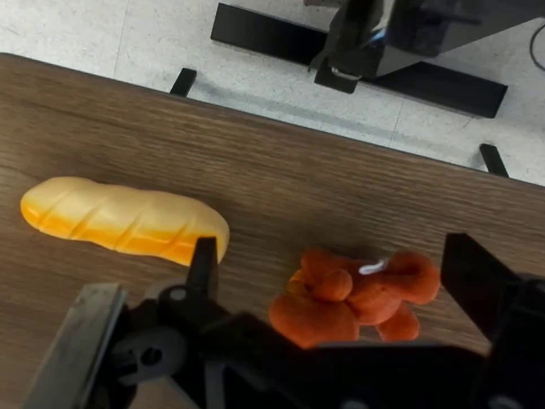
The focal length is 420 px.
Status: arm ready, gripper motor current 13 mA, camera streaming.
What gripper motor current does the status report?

13 mA

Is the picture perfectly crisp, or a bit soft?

A bit soft

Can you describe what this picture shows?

A black gripper is over a brown wood-grain table holding a bread-shaped item and a lumpy orange object, with a pale floor beyond the table edge.

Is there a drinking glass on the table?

No, there isn't.

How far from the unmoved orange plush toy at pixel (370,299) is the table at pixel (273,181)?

79 mm

